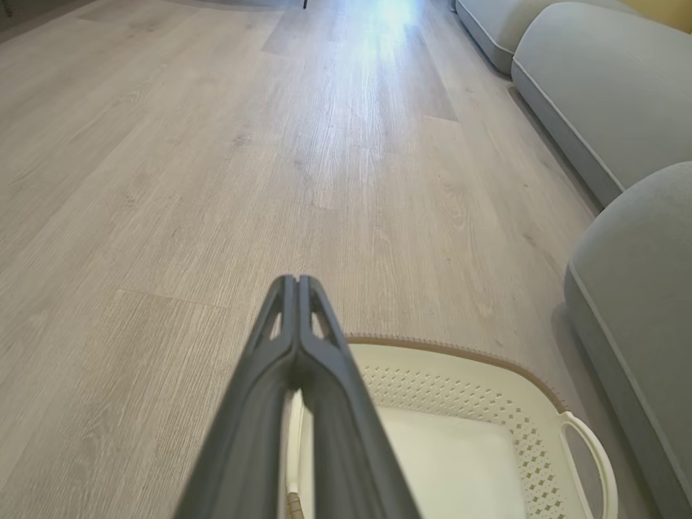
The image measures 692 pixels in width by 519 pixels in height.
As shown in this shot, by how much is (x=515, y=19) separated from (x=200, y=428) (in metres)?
1.877

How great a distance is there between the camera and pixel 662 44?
1098 millimetres

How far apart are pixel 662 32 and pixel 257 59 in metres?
1.305

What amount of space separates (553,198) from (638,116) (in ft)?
0.852

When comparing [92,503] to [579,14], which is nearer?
[92,503]

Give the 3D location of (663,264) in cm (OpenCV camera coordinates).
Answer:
(40.4, 0.6, 53.6)

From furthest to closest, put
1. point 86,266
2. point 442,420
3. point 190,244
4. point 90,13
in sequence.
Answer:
point 90,13 → point 190,244 → point 86,266 → point 442,420

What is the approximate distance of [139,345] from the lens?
0.557 metres

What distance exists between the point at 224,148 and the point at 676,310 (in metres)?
0.900

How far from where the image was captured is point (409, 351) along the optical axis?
469 mm

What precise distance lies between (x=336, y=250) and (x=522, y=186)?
624mm

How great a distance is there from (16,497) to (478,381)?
53.9 cm

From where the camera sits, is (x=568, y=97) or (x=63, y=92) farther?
(x=568, y=97)

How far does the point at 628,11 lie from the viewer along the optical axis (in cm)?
157.5

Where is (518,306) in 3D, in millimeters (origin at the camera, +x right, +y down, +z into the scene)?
(321, 88, 782)

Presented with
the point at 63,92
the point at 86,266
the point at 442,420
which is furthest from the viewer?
the point at 63,92

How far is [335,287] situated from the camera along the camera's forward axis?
71.7cm

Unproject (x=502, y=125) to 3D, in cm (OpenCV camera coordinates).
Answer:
(53.2, -46.3, 139.0)

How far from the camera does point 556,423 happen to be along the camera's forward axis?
45.6cm

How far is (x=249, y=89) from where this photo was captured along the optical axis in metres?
1.221

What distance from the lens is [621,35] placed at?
1.129 meters

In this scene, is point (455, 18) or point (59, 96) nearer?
point (59, 96)

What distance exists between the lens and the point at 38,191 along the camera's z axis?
0.727m
